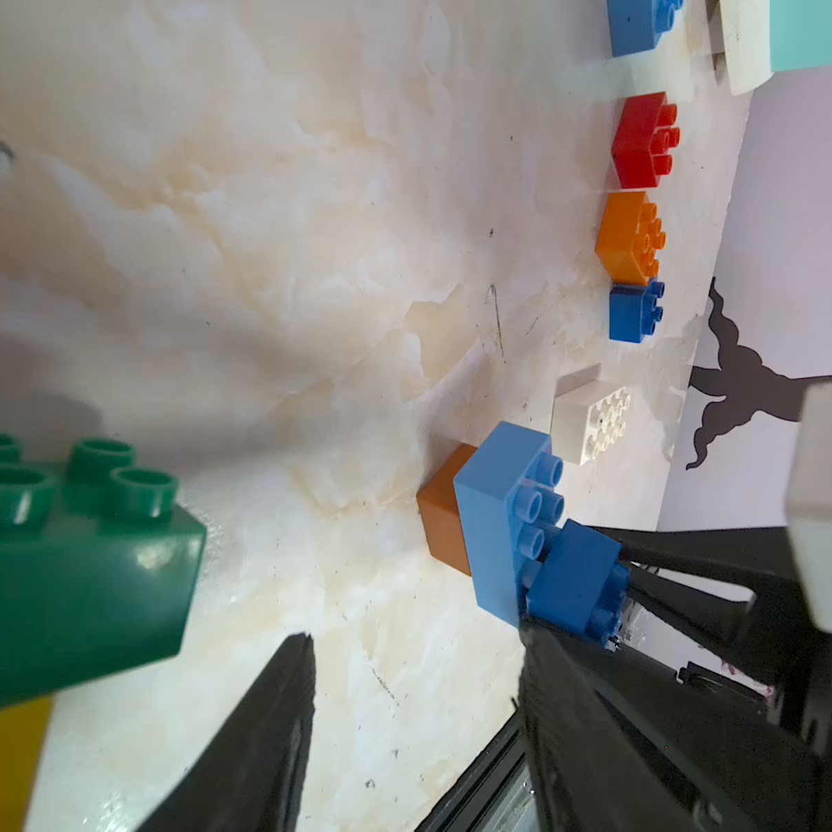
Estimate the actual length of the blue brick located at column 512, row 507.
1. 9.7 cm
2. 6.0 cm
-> 2. 6.0 cm
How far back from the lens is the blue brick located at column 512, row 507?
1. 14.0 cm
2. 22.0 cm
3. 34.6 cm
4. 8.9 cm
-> 1. 14.0 cm
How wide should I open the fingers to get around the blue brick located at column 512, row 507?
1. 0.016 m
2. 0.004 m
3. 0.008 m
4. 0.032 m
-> 4. 0.032 m
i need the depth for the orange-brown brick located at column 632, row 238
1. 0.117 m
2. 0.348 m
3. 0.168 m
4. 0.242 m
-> 4. 0.242 m
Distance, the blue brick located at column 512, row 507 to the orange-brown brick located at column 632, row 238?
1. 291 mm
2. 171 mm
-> 2. 171 mm
